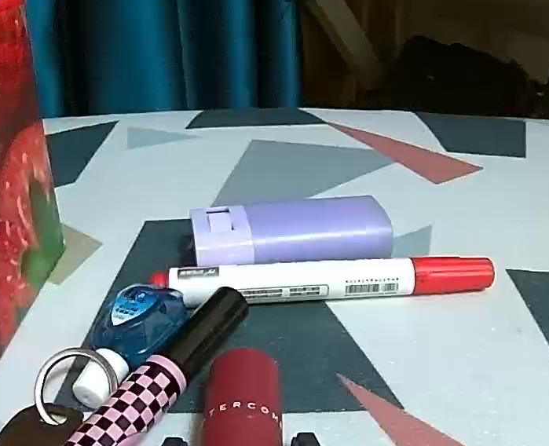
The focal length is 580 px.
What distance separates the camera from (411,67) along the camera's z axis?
0.93m

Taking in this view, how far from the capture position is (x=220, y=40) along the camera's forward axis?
61.9cm

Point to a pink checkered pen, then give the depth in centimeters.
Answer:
[125, 419], 16.5 centimeters

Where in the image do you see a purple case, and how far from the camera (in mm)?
(293,232), 264 mm

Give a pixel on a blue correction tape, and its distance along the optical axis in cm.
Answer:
(144,317), 21.4 cm

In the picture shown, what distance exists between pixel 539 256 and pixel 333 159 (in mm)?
162

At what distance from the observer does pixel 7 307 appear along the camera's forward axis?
22.4 centimetres

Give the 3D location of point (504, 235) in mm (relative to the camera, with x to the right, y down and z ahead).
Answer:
(126, 4, 305)

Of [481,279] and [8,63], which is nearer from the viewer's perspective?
[8,63]

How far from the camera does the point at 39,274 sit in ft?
0.86

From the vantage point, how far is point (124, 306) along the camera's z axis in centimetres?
21.8

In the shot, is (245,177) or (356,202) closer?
(356,202)

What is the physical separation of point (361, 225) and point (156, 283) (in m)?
0.10

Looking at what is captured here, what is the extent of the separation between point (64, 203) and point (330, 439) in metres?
0.24

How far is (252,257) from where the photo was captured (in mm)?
258

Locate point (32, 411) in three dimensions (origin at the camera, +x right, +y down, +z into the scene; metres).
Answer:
(-0.085, 0.064, 0.185)

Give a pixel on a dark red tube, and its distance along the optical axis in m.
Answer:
[242,419], 0.141 m

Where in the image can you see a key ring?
[78,376]

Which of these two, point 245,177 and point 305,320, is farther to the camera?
point 245,177

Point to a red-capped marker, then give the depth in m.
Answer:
(329, 279), 0.247 m

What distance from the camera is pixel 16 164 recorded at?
0.775ft

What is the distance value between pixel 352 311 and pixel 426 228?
3.57 inches

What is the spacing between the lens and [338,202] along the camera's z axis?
0.934ft
